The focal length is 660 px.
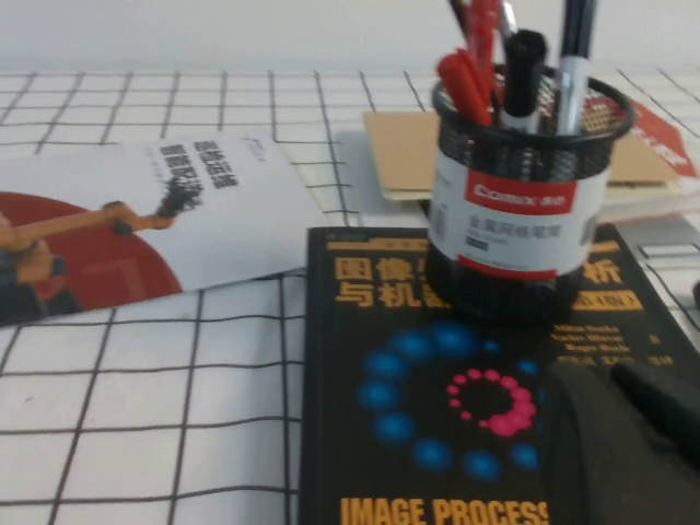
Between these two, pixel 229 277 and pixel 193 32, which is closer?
pixel 229 277

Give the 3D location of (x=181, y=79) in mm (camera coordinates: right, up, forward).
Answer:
(-177, 197, 693)

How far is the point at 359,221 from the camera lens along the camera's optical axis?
468 millimetres

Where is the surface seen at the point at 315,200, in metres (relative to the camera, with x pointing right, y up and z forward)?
(-0.027, 0.051, 0.489)

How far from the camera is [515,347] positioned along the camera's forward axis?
31.5cm

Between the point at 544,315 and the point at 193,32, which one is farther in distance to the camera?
the point at 193,32

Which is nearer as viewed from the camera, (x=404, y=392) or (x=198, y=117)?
(x=404, y=392)

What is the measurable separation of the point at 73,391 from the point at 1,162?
0.277 metres

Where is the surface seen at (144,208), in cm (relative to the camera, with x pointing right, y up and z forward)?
(-14.6, 4.3, 47.0)

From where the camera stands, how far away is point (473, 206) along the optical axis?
29.9 cm

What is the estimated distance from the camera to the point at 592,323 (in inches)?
13.10

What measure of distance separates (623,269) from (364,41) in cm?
44.2

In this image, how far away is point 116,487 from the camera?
284mm

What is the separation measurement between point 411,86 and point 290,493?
1.657 feet

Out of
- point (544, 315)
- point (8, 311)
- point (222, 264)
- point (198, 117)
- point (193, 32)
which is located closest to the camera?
point (544, 315)

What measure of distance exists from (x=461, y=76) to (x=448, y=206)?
2.28 inches

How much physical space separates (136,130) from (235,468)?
0.384m

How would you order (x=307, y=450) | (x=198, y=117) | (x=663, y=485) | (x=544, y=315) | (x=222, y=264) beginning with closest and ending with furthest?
(x=663, y=485)
(x=307, y=450)
(x=544, y=315)
(x=222, y=264)
(x=198, y=117)

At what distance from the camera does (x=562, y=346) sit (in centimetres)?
31.8

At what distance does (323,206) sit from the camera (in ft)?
1.593

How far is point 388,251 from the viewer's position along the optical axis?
38.0cm

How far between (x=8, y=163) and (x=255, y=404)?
0.332 m

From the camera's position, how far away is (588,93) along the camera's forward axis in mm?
316
